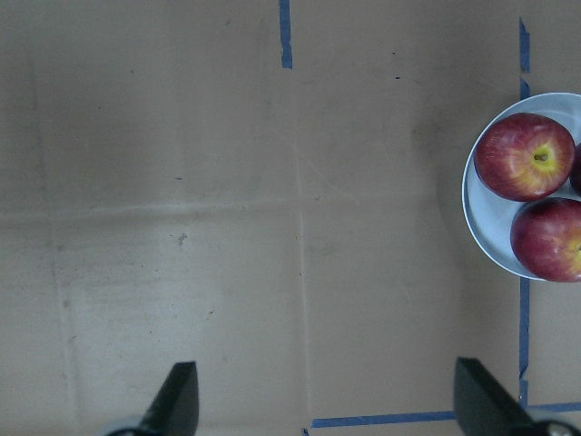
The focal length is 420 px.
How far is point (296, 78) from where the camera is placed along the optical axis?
41.3cm

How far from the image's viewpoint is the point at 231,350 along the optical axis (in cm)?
44.2

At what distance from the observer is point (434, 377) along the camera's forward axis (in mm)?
450

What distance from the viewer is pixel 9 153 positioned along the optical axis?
41.6 centimetres

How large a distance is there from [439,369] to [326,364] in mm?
121

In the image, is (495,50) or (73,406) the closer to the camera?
(495,50)

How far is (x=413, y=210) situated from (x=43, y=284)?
0.386 meters

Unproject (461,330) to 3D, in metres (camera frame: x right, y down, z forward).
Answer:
(0.179, 0.117, 0.444)

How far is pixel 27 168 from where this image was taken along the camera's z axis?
418mm

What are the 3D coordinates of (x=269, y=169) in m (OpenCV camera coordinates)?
(-0.023, -0.050, 0.422)

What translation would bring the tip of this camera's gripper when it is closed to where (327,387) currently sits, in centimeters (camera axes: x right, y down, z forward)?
(2.6, 12.1, 28.8)

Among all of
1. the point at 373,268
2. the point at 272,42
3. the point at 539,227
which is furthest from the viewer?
the point at 373,268

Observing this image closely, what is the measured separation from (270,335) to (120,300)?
0.523 ft

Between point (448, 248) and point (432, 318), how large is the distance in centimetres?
7.6

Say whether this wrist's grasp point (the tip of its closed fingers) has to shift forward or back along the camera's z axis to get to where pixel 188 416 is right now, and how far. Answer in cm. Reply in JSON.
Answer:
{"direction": "back", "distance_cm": 2.7}

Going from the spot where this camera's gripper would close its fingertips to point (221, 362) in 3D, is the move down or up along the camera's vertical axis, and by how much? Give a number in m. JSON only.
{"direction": "down", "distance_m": 0.093}

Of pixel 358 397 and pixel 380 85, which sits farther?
pixel 358 397

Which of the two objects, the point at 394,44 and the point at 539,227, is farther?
the point at 394,44

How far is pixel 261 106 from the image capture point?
1.362ft

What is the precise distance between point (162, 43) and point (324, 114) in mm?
171

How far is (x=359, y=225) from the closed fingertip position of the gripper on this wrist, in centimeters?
28.0

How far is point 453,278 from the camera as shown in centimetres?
43.7

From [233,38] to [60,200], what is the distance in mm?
235

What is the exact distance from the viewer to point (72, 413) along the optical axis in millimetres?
443

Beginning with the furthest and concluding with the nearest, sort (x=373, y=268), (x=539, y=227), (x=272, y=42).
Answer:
(x=373, y=268) → (x=272, y=42) → (x=539, y=227)

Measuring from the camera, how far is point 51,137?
0.415m

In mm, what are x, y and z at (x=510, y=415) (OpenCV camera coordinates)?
(58, 52, 110)
